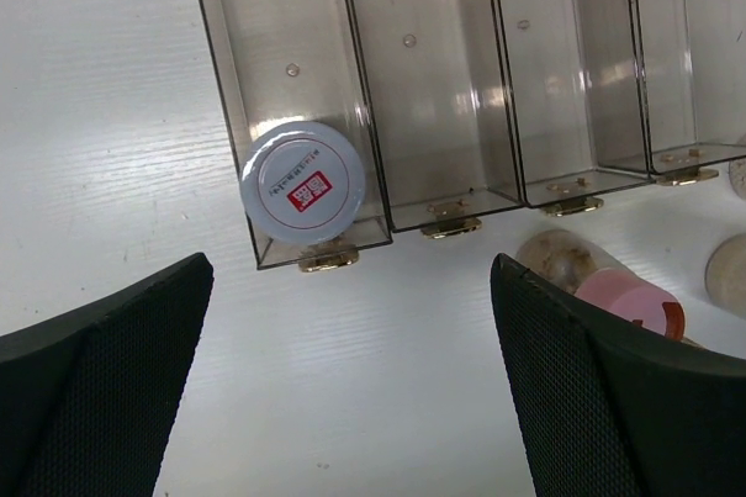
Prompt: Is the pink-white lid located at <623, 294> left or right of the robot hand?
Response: Right.

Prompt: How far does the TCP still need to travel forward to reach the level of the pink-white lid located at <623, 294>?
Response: 0.043 m.

